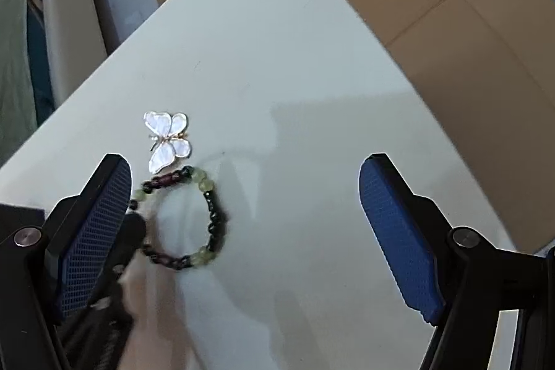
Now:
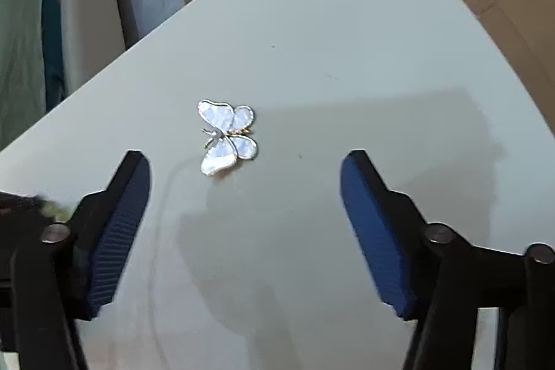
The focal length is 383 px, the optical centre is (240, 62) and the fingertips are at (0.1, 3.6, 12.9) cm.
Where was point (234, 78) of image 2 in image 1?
[179, 90]
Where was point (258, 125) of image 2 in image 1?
[190, 129]
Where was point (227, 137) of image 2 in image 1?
[167, 140]
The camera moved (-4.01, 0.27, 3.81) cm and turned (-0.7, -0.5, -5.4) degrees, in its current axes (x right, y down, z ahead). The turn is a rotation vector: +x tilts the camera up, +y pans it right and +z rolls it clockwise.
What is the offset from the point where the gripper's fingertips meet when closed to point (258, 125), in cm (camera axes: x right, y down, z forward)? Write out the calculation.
Same point in image 1: (190, 129)
Lens distortion: small
Corrected for the turn = (190, 129) rotated by (0.7, 0.5, 5.4) degrees = (188, 119)
Disparity in x = 188 - 258 = -70 px
Pixels from centre = 188 - 240 = -52 px
Depth = (focal length × move right - pixels from centre × move ahead) / disparity = (383 × (-4.01) - (-52) × 3.81) / (-70) = (-1535.83 - (-198.12)) / (-70) = -1337.71 / (-70) = 19.1 cm
Right of the camera = (x - centre x) × depth / focal length = (258 - 240) × 19.1 / 383 = 0.9 cm
Down from the camera = (y - centre y) × depth / focal length = (125 - 62) × 19.1 / 383 = 3.1 cm
From the fingertips = (right, down, depth) - fingertips = (0.9, 3.1, 19.1) - (0.1, 3.6, 12.9) = (0.8, -0.5, 6.2) cm
If I closed now, would that point be between the fingertips? no
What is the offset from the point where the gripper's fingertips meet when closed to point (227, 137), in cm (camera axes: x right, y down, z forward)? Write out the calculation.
Same point in image 1: (167, 140)
Lens distortion: small
Corrected for the turn = (167, 140) rotated by (0.7, 0.5, 5.4) degrees = (164, 128)
Disparity in x = 164 - 227 = -63 px
Pixels from centre = 164 - 240 = -76 px
Depth = (focal length × move right - pixels from centre × move ahead) / disparity = (383 × (-4.01) - (-76) × 3.81) / (-63) = (-1535.83 - (-289.56)) / (-63) = -1246.27 / (-63) = 19.8 cm
Right of the camera = (x - centre x) × depth / focal length = (227 - 240) × 19.8 / 383 = -0.7 cm
Down from the camera = (y - centre y) × depth / focal length = (137 - 62) × 19.8 / 383 = 3.9 cm
From the fingertips = (right, down, depth) - fingertips = (-0.7, 3.9, 19.8) - (0.1, 3.6, 12.9) = (-0.8, 0.3, 6.9) cm
If I closed now, would that point be between the fingertips? no
